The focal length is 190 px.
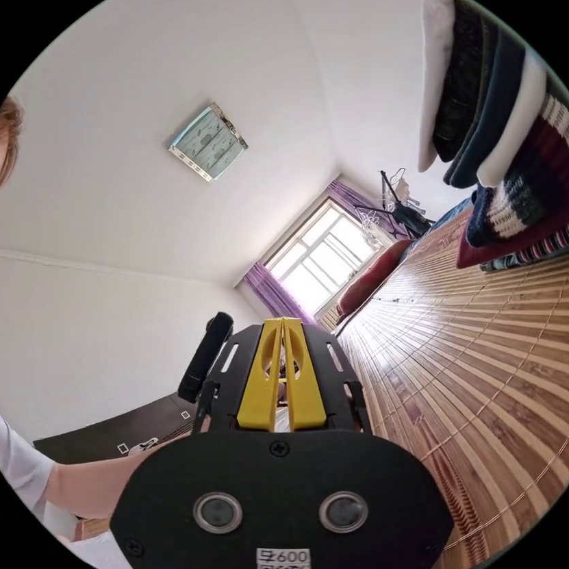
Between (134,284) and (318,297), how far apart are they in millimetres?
3542

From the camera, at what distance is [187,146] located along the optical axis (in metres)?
1.653

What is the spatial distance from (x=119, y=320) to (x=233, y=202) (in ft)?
7.657

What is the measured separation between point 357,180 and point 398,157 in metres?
1.489

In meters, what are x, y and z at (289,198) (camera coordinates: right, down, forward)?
(0.107, -1.705, 3.615)

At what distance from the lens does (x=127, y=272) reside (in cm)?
233.4

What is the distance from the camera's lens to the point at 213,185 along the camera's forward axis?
93.21 inches

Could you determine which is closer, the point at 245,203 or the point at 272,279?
the point at 245,203

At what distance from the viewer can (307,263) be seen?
4382 mm

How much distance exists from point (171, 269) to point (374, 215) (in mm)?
3725

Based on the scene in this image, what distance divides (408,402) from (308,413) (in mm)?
98

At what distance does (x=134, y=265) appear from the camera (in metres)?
2.312

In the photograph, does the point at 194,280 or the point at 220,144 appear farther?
the point at 194,280

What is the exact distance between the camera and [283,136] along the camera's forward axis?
240.9 cm

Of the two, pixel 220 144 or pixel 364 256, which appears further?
pixel 364 256

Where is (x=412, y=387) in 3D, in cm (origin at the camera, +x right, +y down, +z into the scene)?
(9.7, 7.6, 11.3)

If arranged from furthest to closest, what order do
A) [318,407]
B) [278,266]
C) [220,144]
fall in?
[278,266] → [220,144] → [318,407]

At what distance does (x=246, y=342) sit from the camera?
9.1 centimetres

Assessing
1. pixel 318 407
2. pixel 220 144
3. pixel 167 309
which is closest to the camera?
pixel 318 407

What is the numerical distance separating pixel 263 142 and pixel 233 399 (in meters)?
3.038

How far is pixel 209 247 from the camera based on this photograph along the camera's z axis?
10.441 ft

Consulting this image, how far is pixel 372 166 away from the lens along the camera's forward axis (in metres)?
2.820

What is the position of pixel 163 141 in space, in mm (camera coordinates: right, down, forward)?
(-1259, -1528, 1477)
